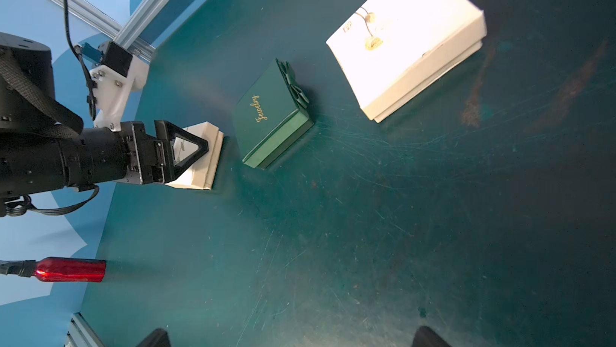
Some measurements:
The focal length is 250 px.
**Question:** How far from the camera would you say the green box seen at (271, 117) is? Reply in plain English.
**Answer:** From the lens, the green box seen at (271, 117) is about 26.9 centimeters away.

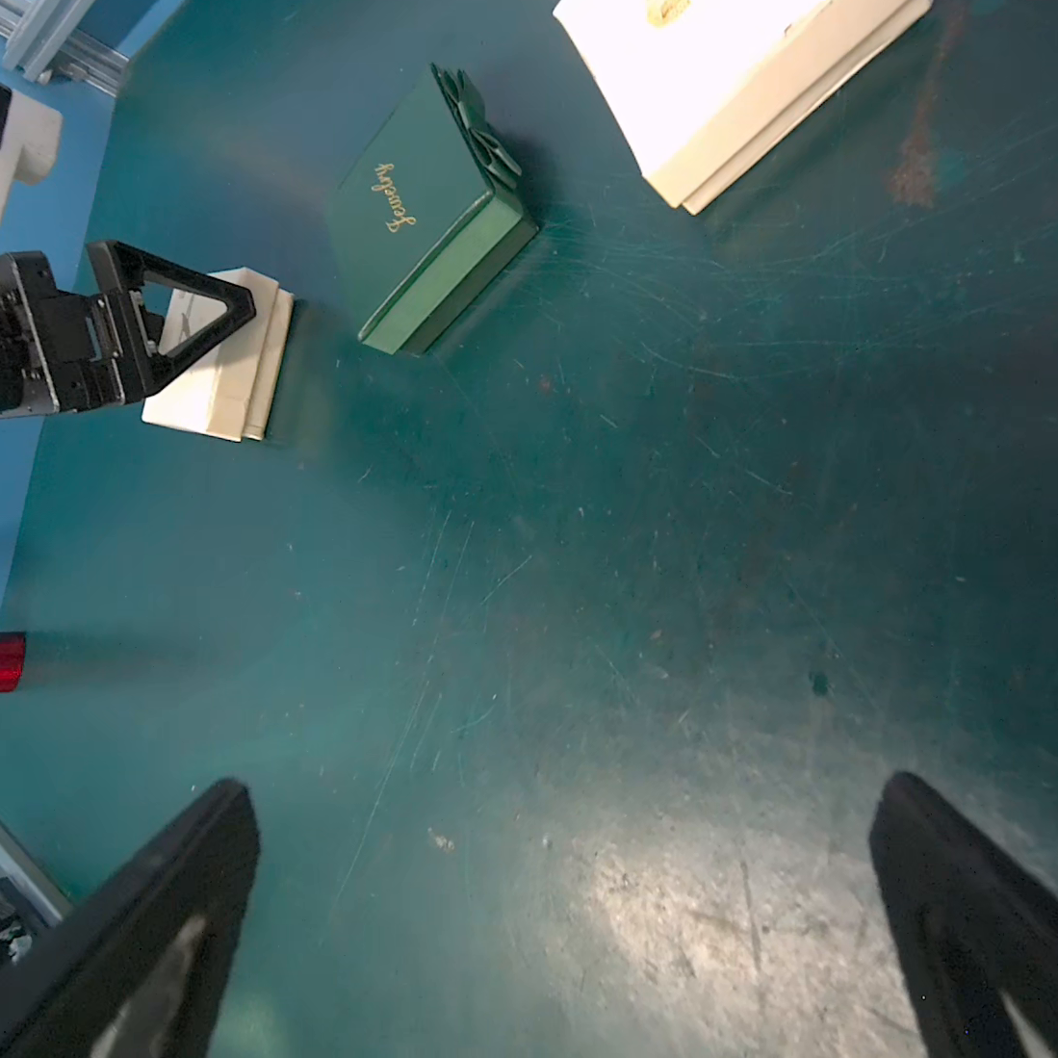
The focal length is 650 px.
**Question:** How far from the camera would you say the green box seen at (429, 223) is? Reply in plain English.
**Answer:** From the lens, the green box seen at (429, 223) is about 26.0 centimeters away.

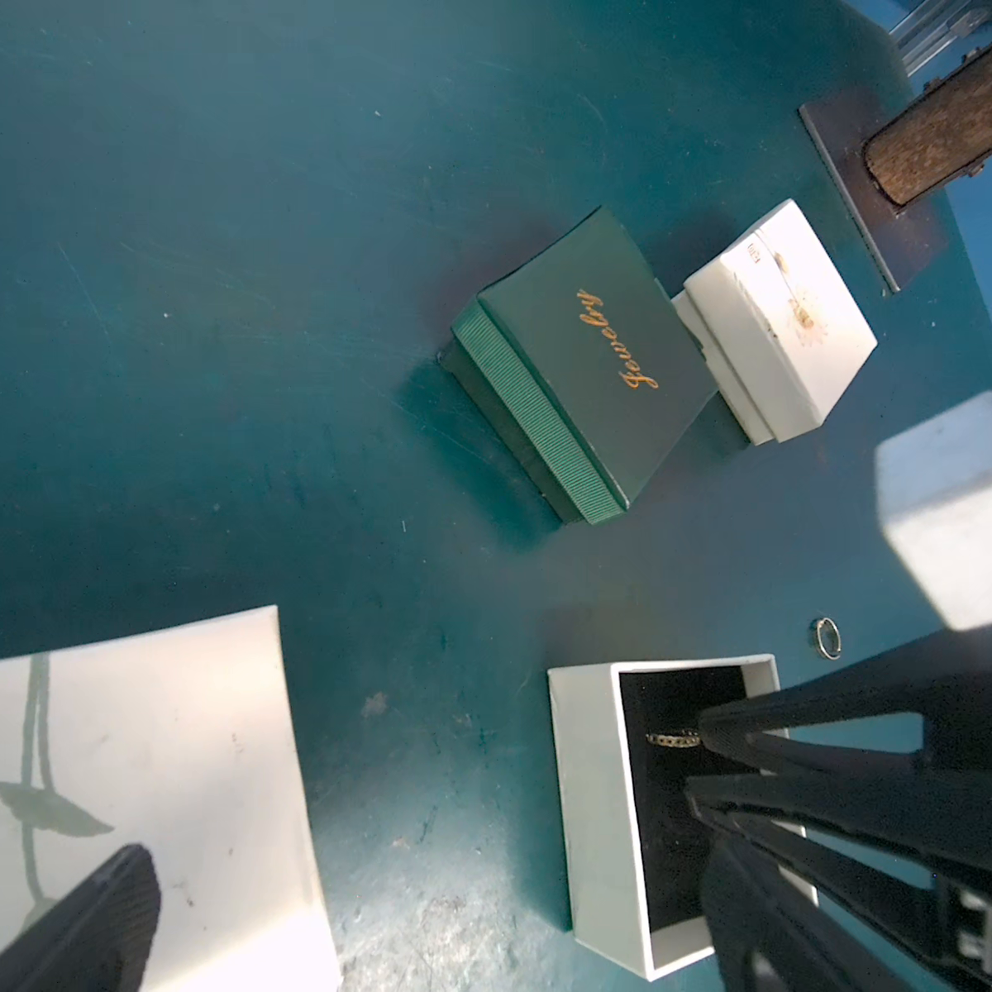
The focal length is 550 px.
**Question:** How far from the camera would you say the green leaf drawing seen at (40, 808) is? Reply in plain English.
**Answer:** From the lens, the green leaf drawing seen at (40, 808) is about 11.1 centimeters away.

